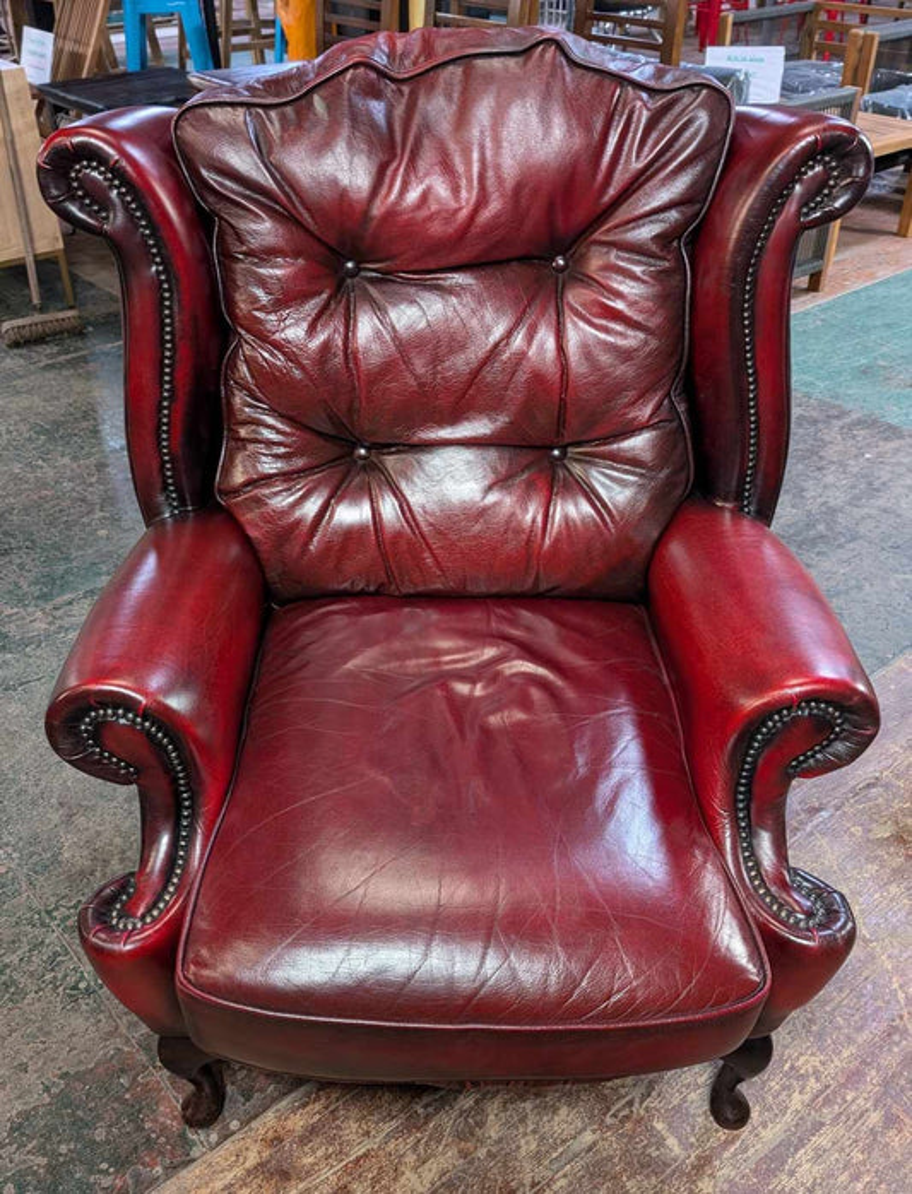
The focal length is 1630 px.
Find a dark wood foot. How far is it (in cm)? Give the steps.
Location: (734, 1076)
Endpoints: (719, 1126), (758, 1037)
Span in pixels = √((758 - 719)² + (1126 - 1037)²) = 97 px
True span ≈ 10.1 cm
Distance = focal length · true span / span in pixels = 1630 · 10.1 / 97 = 169.7 cm
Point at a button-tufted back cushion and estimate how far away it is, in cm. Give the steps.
Location: (454, 307)
Endpoints: (433, 589), (474, 29)
Span in pixels = √((474 - 433)² + (589 - 29)²) = 561 px
True span ≈ 61.6 cm
Distance = focal length · true span / span in pixels = 1630 · 61.6 / 561 = 179.0 cm
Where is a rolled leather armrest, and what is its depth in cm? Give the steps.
Location: (762, 719)
Endpoints: (721, 508), (808, 996)
Span in pixels = √((808 - 721)² + (996 - 508)²) = 496 px
True span ≈ 47.4 cm
Distance = focal length · true span / span in pixels = 1630 · 47.4 / 496 = 155.8 cm
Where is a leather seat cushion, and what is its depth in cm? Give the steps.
Location: (466, 854)
Endpoints: (230, 813), (738, 905)
Span in pixels = √((738 - 230)² + (905 - 813)²) = 516 px
True span ≈ 48.1 cm
Distance = focal length · true span / span in pixels = 1630 · 48.1 / 516 = 151.9 cm
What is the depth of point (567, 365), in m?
1.805
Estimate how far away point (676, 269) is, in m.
1.781
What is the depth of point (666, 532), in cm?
183.9
